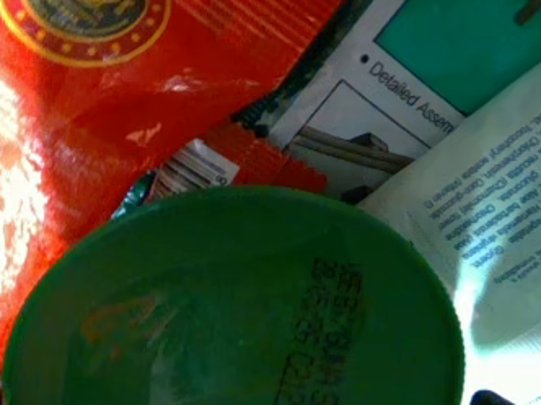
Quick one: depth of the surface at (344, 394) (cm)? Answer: 7.7 cm.
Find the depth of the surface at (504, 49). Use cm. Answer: 10.2 cm.
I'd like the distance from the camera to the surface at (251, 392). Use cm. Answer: 7.7 cm.
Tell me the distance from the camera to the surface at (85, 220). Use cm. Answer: 9.7 cm.
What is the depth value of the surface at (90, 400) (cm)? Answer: 7.7 cm.
